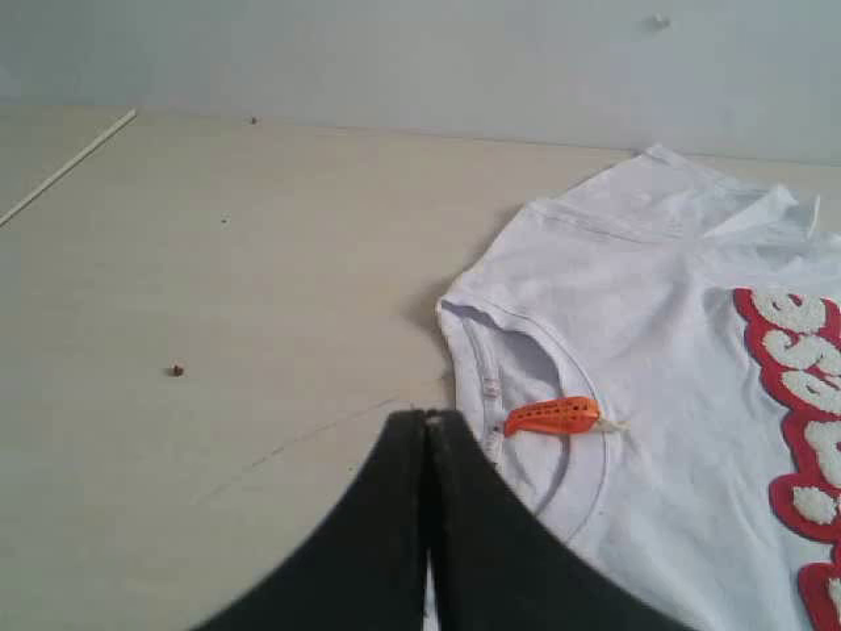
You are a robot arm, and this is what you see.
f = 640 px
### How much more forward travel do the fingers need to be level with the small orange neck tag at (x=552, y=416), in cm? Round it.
About 19 centimetres

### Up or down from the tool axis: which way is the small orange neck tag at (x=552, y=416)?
Down

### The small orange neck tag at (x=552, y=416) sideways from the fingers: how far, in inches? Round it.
3 inches to the right

